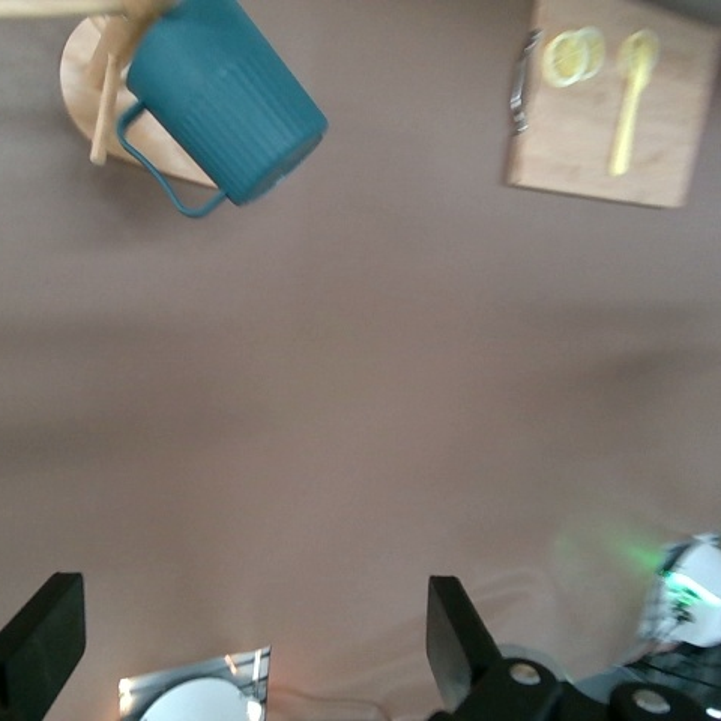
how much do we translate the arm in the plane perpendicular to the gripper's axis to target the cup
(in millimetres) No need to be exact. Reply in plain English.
Getting the TCP in line with the cup takes 38 mm to the left and 207 mm up.
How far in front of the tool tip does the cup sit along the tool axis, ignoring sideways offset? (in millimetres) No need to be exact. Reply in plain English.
The gripper's remaining advance to be level with the cup is 167 mm.
